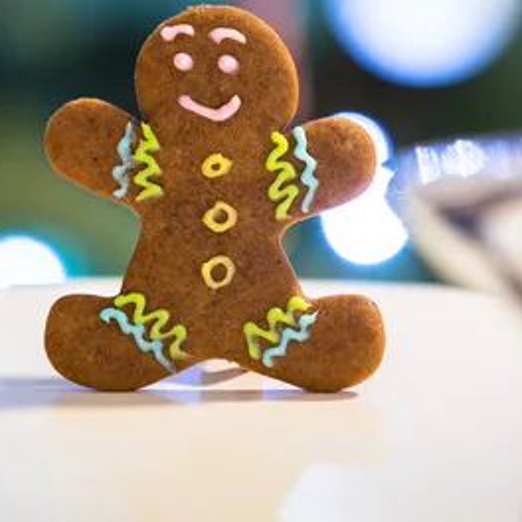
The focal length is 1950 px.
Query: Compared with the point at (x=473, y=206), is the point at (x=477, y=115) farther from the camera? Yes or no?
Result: Yes.
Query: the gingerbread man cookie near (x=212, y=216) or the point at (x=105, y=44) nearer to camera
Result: The gingerbread man cookie near (x=212, y=216).
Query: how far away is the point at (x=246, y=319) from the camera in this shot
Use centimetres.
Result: 45.4 centimeters.
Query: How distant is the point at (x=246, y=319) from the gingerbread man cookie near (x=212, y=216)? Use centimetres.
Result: 2.5 centimeters.
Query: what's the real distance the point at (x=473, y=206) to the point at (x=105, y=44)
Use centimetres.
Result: 23.3 centimeters.
